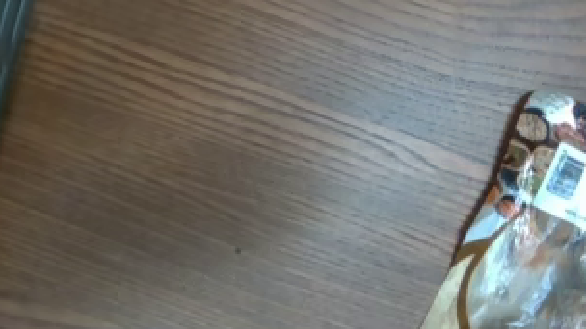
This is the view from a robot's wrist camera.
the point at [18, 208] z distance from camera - 14 in
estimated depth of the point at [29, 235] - 15 in
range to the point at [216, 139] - 14 in
